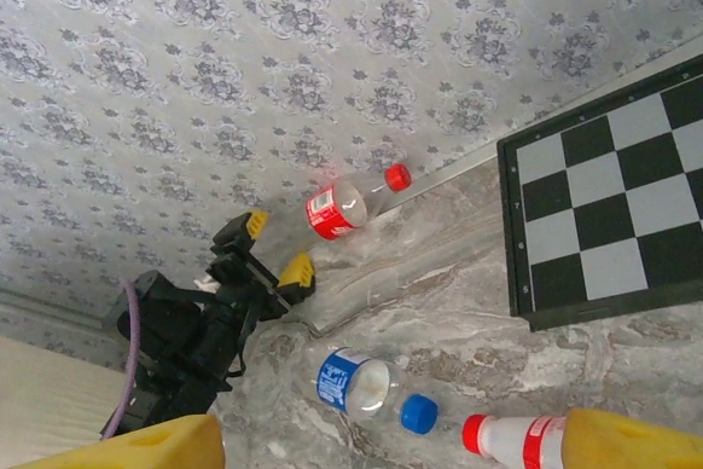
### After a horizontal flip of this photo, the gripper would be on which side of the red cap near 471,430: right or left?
right

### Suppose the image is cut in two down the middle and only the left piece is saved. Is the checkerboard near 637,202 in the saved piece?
no

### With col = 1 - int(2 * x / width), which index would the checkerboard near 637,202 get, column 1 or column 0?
column 0

